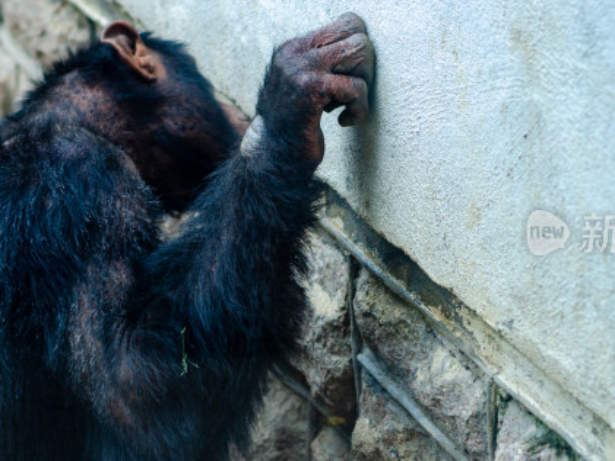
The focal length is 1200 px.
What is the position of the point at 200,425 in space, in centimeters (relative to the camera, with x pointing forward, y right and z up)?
(248, -22, -41)

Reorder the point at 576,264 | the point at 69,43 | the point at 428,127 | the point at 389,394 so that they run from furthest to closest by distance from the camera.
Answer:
the point at 69,43, the point at 389,394, the point at 428,127, the point at 576,264

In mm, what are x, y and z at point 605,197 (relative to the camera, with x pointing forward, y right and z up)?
(1833, 452, 50)

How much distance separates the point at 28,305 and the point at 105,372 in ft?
0.79

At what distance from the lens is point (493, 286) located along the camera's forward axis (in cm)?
217

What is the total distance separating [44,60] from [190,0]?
129 centimetres

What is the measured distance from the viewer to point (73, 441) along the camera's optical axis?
268cm

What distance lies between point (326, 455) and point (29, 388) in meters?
0.83

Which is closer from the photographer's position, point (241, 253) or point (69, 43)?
point (241, 253)

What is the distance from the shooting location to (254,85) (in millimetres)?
3002

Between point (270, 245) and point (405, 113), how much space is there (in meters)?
0.37

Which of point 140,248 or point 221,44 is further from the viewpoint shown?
point 221,44

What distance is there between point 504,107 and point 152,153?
105 centimetres

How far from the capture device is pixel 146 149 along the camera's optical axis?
2.81 metres

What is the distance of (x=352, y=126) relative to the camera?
2583mm

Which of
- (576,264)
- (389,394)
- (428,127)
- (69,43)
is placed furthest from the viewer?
(69,43)

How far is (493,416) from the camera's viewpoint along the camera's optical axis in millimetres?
2275

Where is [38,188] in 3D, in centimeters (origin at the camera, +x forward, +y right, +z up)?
(251, -57, 9)

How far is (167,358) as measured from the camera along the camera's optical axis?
2382 mm

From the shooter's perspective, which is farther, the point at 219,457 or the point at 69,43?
the point at 69,43

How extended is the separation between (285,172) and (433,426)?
66 centimetres

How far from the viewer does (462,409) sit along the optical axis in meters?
2.38

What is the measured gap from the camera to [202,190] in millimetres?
2804
